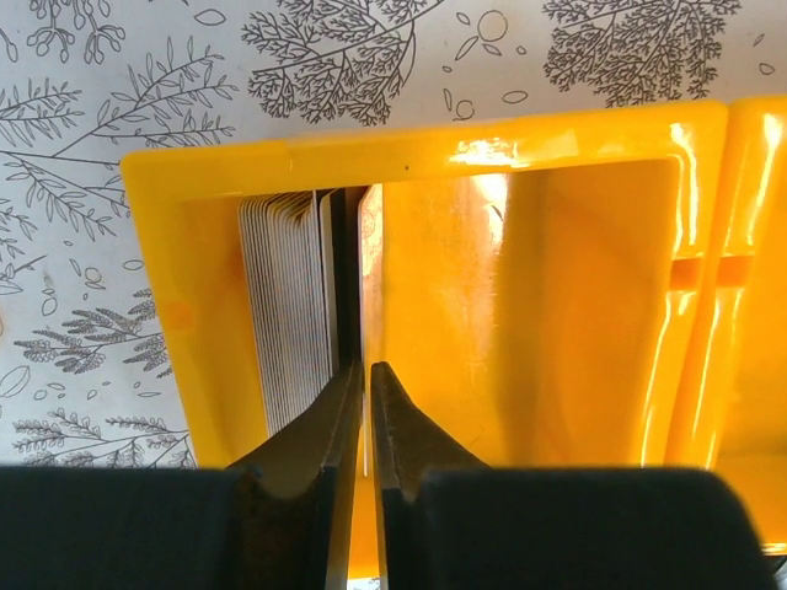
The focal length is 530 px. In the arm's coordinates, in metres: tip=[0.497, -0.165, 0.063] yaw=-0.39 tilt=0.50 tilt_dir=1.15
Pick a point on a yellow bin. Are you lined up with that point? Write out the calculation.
Yellow bin: at (782, 420)
Going straight down, the gripper lands at: (365, 298)
Gap right in the image ≈ 0.174 m
Gap up in the image ≈ -0.055 m
Image right, in the arm's axes = (cos(yaw), sin(yaw)) = (cos(-0.39), sin(-0.39)) = (0.925, -0.380)
Image up, in the arm's axes = (-sin(yaw), cos(yaw)) = (0.380, 0.925)
Move = gap right × image right + gap up × image up = 0.174 × (0.925, -0.380) + (-0.055) × (0.380, 0.925) = (0.140, -0.117) m
Goal = tip + move = (0.497, -0.165) + (0.140, -0.117) = (0.637, -0.282) m
Distance to move = √(0.140² + (-0.117)²) = 0.182 m
Lined up (within 0.02 m)? 0.182 ≥ 0.02, so no
